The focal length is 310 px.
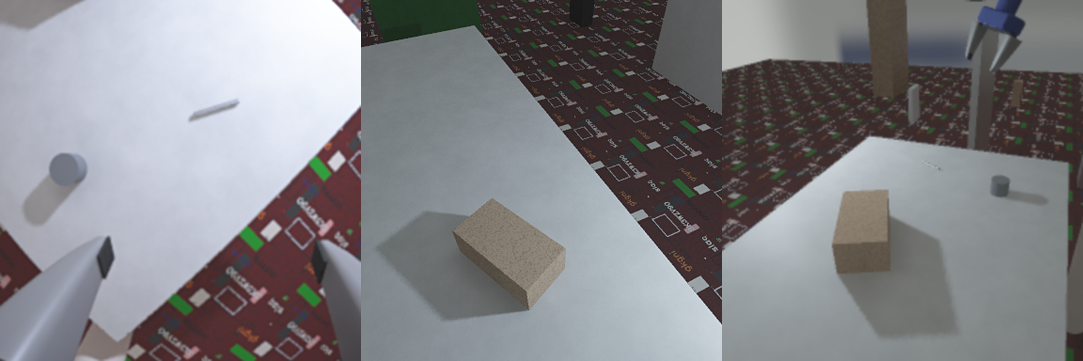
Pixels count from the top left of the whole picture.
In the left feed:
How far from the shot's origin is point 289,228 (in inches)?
39.44

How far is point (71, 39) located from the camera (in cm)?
37.9

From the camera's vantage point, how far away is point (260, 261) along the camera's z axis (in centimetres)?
101.0

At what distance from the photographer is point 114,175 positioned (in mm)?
388

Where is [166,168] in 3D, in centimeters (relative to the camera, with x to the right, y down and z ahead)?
(-1.7, -1.5, 38.6)

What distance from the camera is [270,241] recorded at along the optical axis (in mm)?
1006

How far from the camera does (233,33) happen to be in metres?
0.37

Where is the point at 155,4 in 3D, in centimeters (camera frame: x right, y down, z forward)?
(-4.1, -24.1, 37.4)

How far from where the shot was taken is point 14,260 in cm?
102.9

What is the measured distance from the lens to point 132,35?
37.7 cm

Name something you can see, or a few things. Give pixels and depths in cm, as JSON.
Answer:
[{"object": "cylinder", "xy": [68, 169], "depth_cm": 35.4}]
